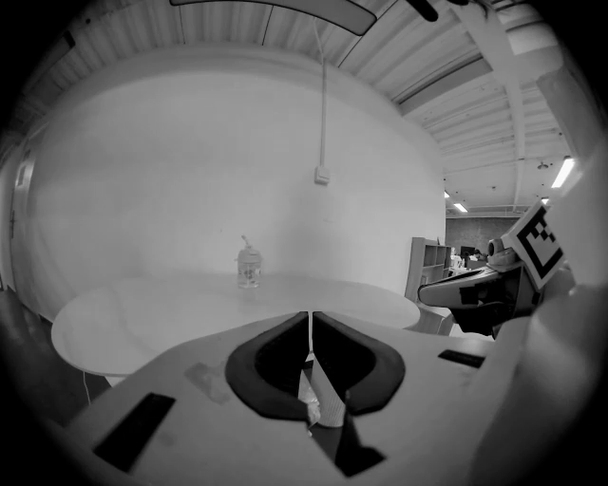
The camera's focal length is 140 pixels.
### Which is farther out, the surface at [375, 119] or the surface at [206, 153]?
Of the surface at [375, 119] and the surface at [206, 153], the camera is farther from the surface at [375, 119].

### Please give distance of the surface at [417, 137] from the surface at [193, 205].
Straight-line distance, the surface at [417, 137] to the surface at [193, 205]: 2.294 m.

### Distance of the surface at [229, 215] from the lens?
The z-distance from the camera to the surface at [229, 215] is 0.650 m.

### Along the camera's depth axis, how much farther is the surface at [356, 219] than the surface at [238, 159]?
The surface at [356, 219] is farther from the camera than the surface at [238, 159] by 0.271 m.

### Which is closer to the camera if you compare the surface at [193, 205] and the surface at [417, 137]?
Checking the surface at [193, 205] against the surface at [417, 137], the one with less depth is the surface at [193, 205].

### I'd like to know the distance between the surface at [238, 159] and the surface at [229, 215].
The surface at [238, 159] and the surface at [229, 215] sit about 0.301 m from each other.

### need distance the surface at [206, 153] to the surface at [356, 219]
Between the surface at [206, 153] and the surface at [356, 219], the distance is 0.962 m.

